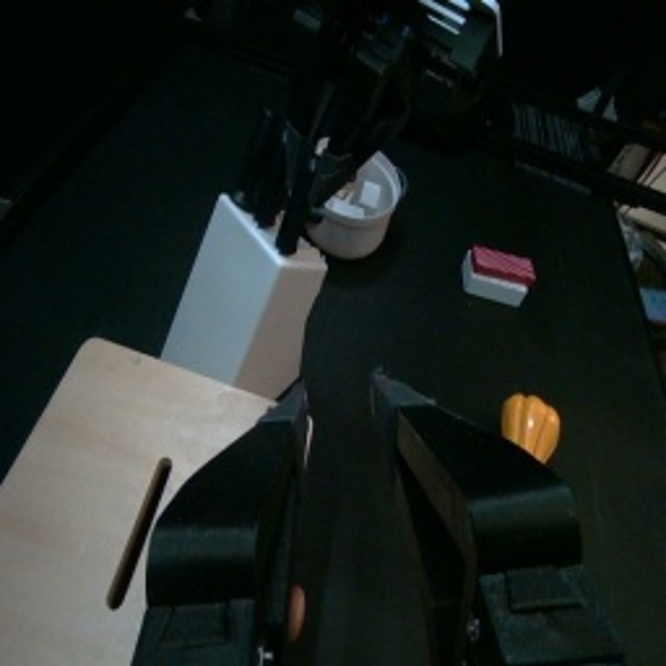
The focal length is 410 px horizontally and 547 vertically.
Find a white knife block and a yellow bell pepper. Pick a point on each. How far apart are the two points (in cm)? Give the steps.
White knife block: at (243, 308), depth ≈ 28.6 cm
Yellow bell pepper: at (529, 422), depth ≈ 36.0 cm
Difference across the image ≈ 24.8 cm
Depth difference = 36.0 - 28.6 = 7.4 cm
Distance = √(difference across the image² + depth difference²) = √(24.8² + 7.4²) = 25.9 cm
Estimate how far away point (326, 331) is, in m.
0.420
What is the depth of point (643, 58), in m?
0.740
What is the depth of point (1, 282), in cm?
38.2
